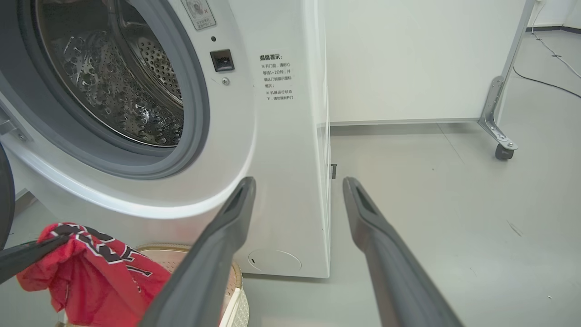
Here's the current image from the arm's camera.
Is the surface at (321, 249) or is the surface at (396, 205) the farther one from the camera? The surface at (396, 205).
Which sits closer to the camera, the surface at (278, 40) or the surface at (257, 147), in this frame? The surface at (278, 40).
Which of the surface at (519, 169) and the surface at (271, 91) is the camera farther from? The surface at (519, 169).
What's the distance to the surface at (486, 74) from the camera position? 64.5 cm.
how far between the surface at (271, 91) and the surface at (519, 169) 81.3 cm.
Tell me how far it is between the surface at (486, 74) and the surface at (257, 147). 78.0 cm.
